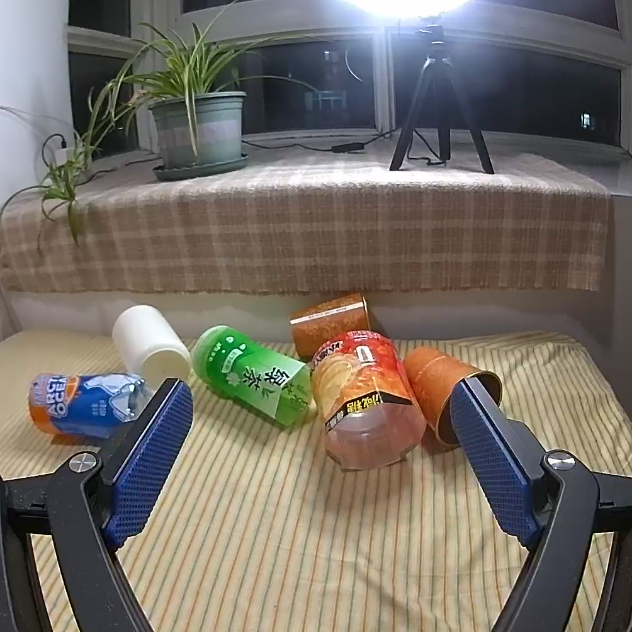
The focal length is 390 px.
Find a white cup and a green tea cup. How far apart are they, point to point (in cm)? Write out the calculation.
White cup: pixel (152, 346), depth ≈ 34.7 cm
Green tea cup: pixel (254, 379), depth ≈ 32.4 cm
Gap across the image ≈ 10.9 cm
Depth gap = 34.7 − 32.4 = 2.3 cm
Total distance = √(gap across the image² + depth gap²) = √(10.9² + 2.3²) = 11.1 cm
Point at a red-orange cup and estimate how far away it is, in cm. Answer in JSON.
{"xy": [369, 406], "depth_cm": 25.2}
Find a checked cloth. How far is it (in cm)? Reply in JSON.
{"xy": [298, 231], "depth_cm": 41.6}
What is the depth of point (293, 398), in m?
0.32
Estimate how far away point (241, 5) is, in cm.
90.5
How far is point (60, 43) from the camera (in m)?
0.57
